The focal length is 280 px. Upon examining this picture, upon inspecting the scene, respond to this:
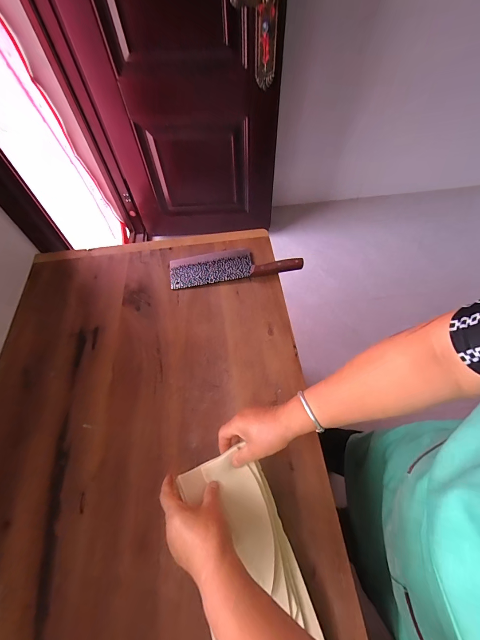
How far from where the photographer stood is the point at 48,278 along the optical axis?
0.66 m

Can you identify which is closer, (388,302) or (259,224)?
(388,302)

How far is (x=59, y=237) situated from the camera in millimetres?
792

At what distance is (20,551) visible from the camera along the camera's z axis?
0.40 meters

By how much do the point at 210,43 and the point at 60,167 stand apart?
2.748ft

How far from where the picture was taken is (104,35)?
102.1 cm

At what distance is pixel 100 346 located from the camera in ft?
1.85

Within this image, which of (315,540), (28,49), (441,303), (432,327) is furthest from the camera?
(441,303)

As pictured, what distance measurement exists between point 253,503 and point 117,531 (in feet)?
0.68

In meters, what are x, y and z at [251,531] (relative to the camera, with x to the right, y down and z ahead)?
(0.016, 0.285, 0.375)

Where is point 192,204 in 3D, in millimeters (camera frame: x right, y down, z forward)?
(-265, -641, 1545)

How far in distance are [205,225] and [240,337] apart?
1261 mm

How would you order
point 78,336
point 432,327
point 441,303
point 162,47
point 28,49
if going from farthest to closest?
point 441,303 → point 28,49 → point 162,47 → point 78,336 → point 432,327

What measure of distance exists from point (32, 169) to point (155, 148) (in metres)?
0.56

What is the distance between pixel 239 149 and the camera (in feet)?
4.40

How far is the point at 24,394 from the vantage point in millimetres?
507

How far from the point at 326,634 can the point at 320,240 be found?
162.0 centimetres

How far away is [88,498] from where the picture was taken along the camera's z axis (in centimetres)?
42.9

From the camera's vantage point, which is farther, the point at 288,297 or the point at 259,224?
the point at 259,224

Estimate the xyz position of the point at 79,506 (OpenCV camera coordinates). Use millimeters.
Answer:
(-245, 283, 424)

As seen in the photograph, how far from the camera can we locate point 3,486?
1.456ft

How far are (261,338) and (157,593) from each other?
0.41 meters

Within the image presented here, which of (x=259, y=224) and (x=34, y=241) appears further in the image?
(x=259, y=224)
